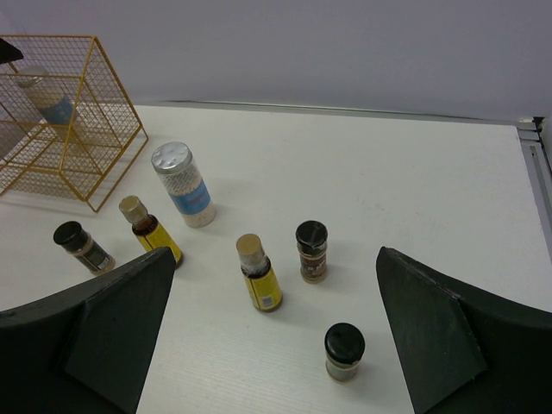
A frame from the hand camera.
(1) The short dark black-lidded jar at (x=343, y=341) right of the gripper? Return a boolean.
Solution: True
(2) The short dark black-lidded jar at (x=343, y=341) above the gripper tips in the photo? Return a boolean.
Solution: False
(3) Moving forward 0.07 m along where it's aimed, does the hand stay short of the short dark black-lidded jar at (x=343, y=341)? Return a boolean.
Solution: False
